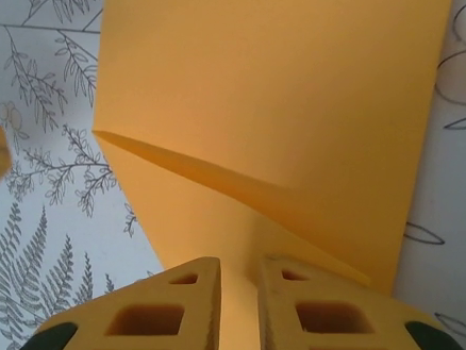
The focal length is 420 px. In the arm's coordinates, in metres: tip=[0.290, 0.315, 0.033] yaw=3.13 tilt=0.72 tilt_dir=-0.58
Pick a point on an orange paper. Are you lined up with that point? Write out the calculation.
Orange paper: at (275, 18)
Spot straight below the gripper: (271, 257)
Gap right in the picture: about 0.000 m
Gap up in the picture: about 0.059 m
Picture right, in the arm's axes = (cos(yaw), sin(yaw)) = (cos(3.13), sin(3.13)) = (-1.000, 0.012)
Picture up, in the arm's axes = (-sin(yaw), cos(yaw)) = (-0.012, -1.000)
Move = gap right * picture right + gap up * picture up = 0.000 * (-1.000, 0.012) + 0.059 * (-0.012, -1.000) = (-0.001, -0.059) m
New position = tip + move = (0.290, 0.315) + (-0.001, -0.059) = (0.289, 0.256) m
Length of the move = sqrt((-0.001)^2 + (-0.059)^2) = 0.059 m
Lined up (within 0.02 m)? 0.059 >= 0.02, so no
